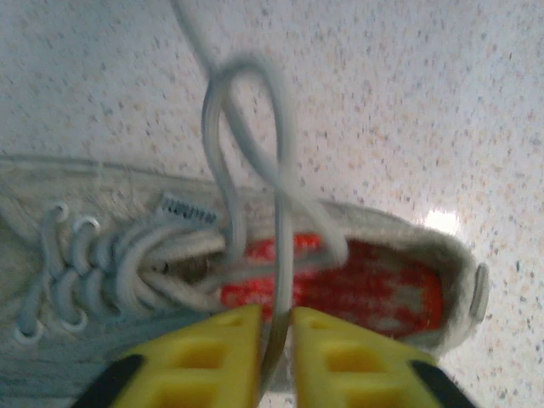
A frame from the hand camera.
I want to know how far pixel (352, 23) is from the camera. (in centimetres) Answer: 20.9cm, roughly.
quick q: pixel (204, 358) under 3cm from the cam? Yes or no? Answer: No
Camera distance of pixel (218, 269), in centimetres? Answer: I'd estimate 11.5cm.
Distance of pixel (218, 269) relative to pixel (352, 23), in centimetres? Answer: Around 18.1cm, point to point.
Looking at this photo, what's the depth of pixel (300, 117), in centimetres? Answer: Maybe 19.2cm.
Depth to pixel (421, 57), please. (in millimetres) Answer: Its depth is about 209mm.
